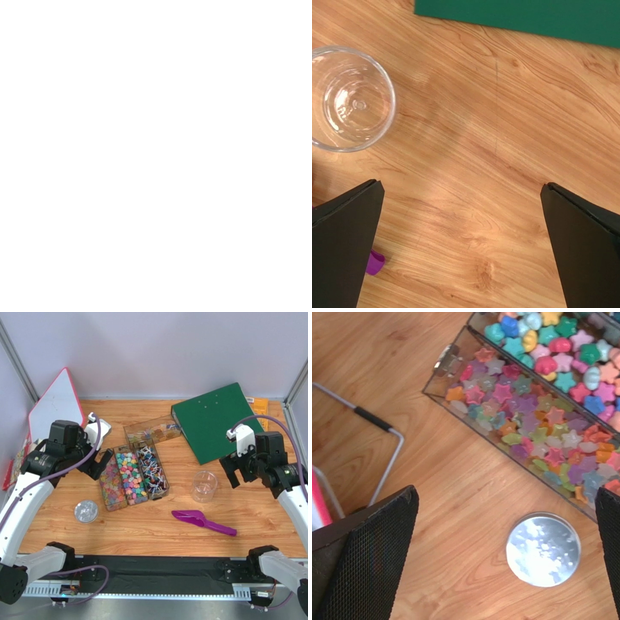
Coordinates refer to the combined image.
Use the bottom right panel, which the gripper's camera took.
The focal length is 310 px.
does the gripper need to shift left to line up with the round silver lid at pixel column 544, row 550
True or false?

false

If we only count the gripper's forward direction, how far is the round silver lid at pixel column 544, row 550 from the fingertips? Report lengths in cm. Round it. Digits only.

6

